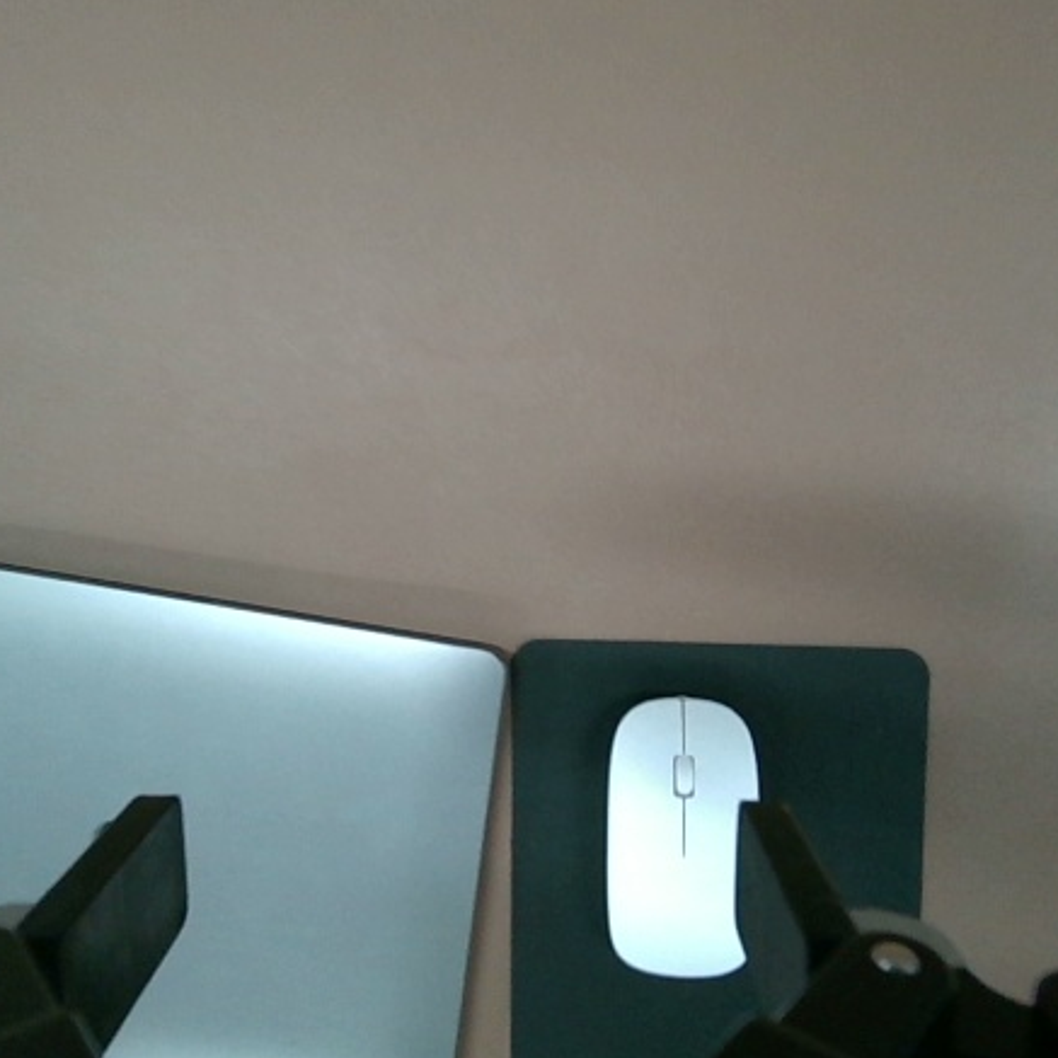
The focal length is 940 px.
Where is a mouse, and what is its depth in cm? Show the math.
Position in the image: (686, 761)
Endpoints: (679, 977), (686, 696)
Size in the image = sqrt((686 - 679)^2 + (977 - 696)^2) = 281 px
Real size ≈ 11.5 cm
Depth = focal length * real size / size in the image = 940 * 11.5 / 281 = 38.5 cm
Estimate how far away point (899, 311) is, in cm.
36.0
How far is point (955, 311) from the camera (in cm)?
35.8
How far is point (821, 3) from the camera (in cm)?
35.8
